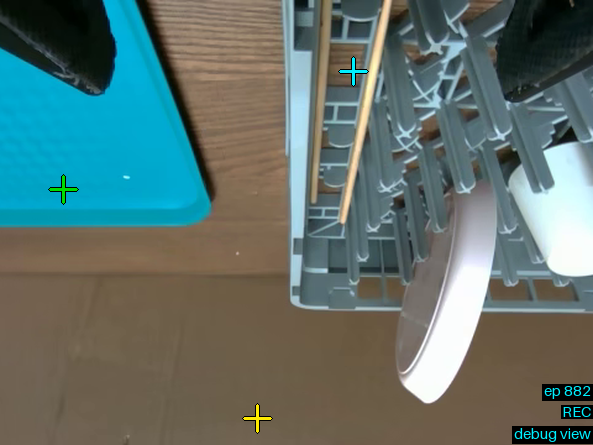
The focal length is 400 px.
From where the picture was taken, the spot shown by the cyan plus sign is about 28.7cm away.
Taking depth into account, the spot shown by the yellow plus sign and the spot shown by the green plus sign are 35.9cm apart.
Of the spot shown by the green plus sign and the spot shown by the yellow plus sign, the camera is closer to the spot shown by the green plus sign.
